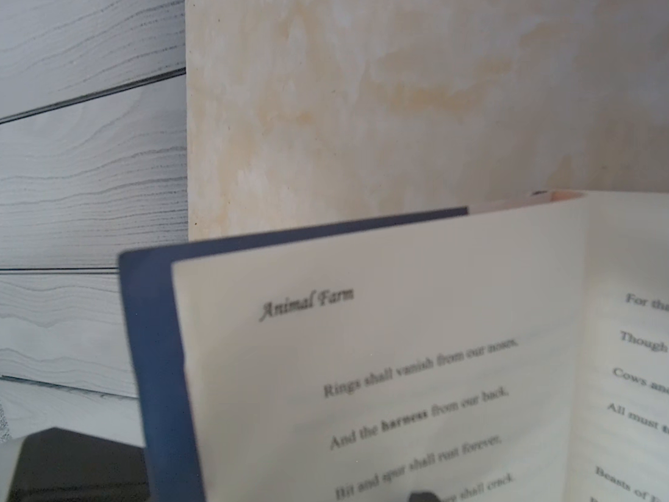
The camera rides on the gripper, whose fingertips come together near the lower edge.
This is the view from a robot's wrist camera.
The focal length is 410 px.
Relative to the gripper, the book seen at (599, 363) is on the right.
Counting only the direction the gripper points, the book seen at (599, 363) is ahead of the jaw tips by 0.032 m.
